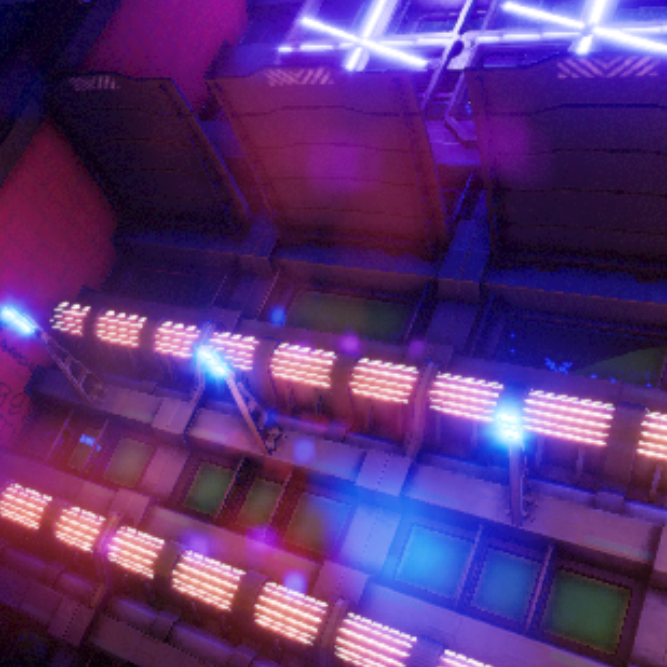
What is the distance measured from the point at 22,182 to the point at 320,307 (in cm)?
744

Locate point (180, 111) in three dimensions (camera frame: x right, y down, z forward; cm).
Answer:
(-320, -442, 1477)

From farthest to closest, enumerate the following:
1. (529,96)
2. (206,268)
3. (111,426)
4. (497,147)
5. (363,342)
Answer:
1. (206,268)
2. (111,426)
3. (363,342)
4. (497,147)
5. (529,96)

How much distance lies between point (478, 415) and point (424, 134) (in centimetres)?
504

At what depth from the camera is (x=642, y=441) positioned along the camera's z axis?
36.7 ft

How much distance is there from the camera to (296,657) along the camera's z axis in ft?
38.2

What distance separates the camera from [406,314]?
608 inches

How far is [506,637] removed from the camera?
34.5 feet

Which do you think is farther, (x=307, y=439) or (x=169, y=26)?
(x=169, y=26)

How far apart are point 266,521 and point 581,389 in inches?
255

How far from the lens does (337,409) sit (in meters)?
14.0

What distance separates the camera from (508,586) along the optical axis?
38.1 feet

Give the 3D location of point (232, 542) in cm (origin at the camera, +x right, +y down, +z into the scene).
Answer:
(-198, 409, 1280)

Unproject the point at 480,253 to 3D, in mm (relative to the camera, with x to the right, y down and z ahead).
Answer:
(2921, -1493, 14661)

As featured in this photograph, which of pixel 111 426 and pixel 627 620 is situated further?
pixel 111 426

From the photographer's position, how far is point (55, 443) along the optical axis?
15.8 meters

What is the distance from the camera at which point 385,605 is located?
1131 cm

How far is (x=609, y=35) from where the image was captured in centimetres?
1631

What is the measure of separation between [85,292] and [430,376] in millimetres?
9995

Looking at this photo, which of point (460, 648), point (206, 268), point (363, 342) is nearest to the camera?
point (460, 648)

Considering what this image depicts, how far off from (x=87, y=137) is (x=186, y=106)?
3.66m

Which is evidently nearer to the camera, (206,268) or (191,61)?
(206,268)

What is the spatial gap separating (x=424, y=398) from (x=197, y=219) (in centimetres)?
832
